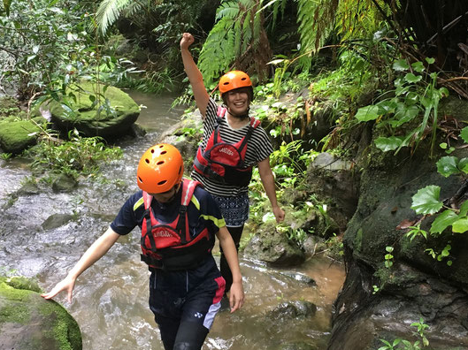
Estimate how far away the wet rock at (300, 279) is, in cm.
455.1
